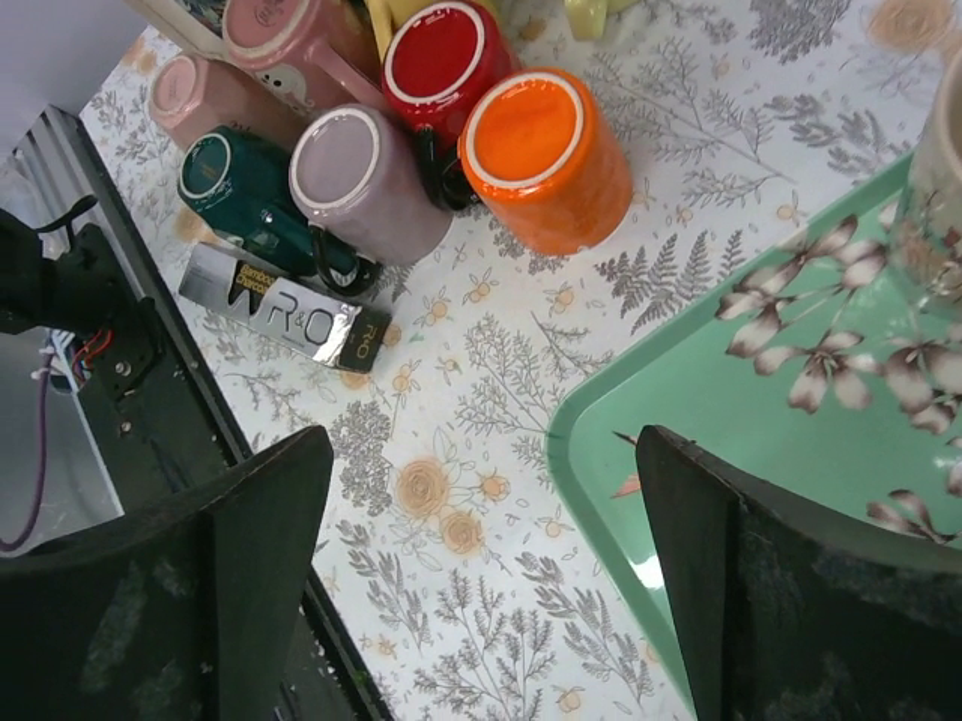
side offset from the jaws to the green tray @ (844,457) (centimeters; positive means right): +19
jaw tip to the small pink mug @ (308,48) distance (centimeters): 34
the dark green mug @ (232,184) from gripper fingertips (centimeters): 32
